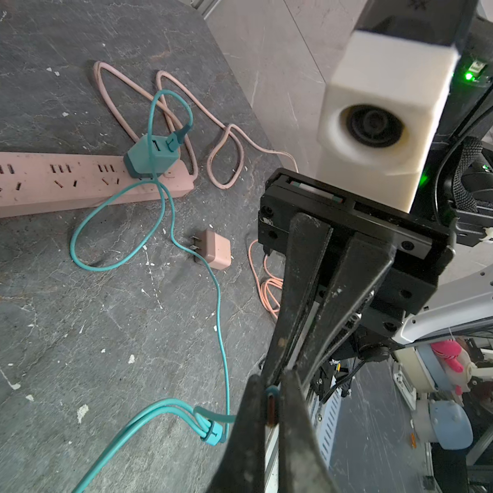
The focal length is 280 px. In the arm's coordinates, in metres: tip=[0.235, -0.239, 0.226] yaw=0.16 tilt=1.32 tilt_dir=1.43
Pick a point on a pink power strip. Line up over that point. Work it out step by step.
Pink power strip: pixel (49, 187)
Going straight down, the gripper lands at: (53, 445)
Error right in the image ~ -0.091 m
Error up in the image ~ 0.160 m
Image right, in the arm's axes = (cos(yaw), sin(yaw)) = (cos(0.16), sin(0.16)) = (0.987, 0.159)
Image up, in the arm's axes = (-sin(yaw), cos(yaw)) = (-0.159, 0.987)
Move = error right * image right + error up * image up = -0.091 * (0.987, 0.159) + 0.160 * (-0.159, 0.987) = (-0.115, 0.143) m
Goal = tip + move = (0.235, -0.239) + (-0.115, 0.143) = (0.120, -0.096) m
Distance to move = sqrt((-0.115)**2 + 0.143**2) = 0.184 m
Lined up to begin with (within 0.02 m)? 0.184 >= 0.02, so no
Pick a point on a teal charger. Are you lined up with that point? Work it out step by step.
Teal charger: pixel (151, 157)
Going straight down, the gripper lands at: (53, 445)
Error right in the image ~ -0.036 m, ignoring height (the point only appears right of the landing spot because of the viewpoint)
Error up in the image ~ 0.222 m
Image right, in the arm's axes = (cos(yaw), sin(yaw)) = (cos(0.16), sin(0.16)) = (0.987, 0.159)
Image up, in the arm's axes = (-sin(yaw), cos(yaw)) = (-0.159, 0.987)
Move = error right * image right + error up * image up = -0.036 * (0.987, 0.159) + 0.222 * (-0.159, 0.987) = (-0.071, 0.213) m
Goal = tip + move = (0.235, -0.239) + (-0.071, 0.213) = (0.164, -0.026) m
Distance to move = sqrt((-0.071)**2 + 0.213**2) = 0.225 m
Lined up (within 0.02 m)? 0.225 >= 0.02, so no
